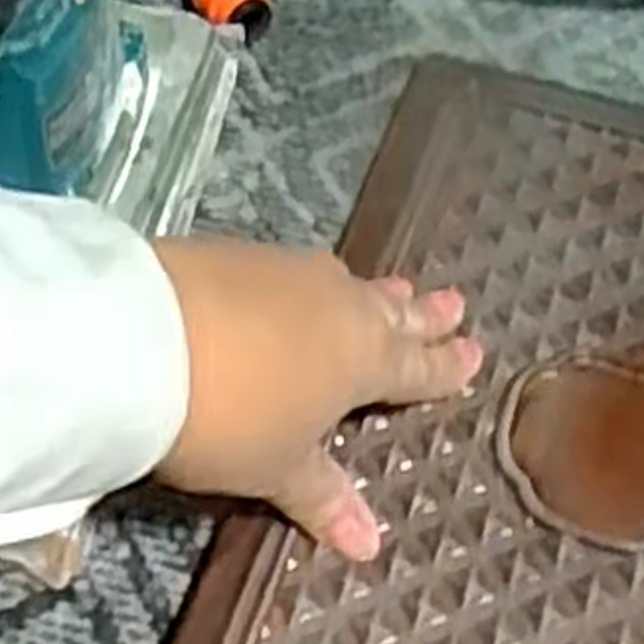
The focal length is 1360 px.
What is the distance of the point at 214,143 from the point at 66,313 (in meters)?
0.26

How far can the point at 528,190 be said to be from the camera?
50.4cm

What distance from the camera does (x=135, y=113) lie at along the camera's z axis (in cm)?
45.7

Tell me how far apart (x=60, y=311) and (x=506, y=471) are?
199 millimetres

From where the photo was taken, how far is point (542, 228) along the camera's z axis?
1.615 feet

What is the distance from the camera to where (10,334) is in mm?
269

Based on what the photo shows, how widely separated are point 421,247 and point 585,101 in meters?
0.10

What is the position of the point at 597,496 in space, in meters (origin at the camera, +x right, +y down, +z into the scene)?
(0.086, 0.054, 0.436)

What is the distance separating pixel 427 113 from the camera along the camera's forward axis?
20.92 inches

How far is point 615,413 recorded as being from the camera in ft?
1.49

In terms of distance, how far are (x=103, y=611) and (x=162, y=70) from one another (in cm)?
18.4

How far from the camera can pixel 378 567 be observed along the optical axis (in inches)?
16.50

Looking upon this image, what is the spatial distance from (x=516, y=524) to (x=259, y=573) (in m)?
0.08

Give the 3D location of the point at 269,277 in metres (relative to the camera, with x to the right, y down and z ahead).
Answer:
(-0.014, -0.012, 0.352)

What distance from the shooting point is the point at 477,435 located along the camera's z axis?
0.45 m

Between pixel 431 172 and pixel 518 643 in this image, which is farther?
pixel 431 172

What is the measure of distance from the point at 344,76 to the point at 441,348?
157 millimetres

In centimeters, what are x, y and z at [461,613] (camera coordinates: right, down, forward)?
(4.1, 8.5, 41.3)

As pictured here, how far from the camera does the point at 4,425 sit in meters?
0.27
